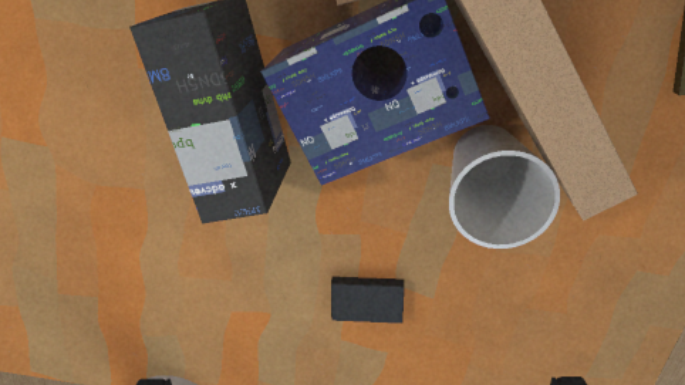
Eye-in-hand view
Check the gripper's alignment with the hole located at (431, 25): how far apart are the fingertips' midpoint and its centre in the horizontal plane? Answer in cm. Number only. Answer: 4.6
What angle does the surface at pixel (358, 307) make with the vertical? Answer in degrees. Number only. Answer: 90
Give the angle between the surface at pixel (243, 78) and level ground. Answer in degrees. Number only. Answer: 90
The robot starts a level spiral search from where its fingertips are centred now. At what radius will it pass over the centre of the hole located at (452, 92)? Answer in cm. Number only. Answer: 3.9
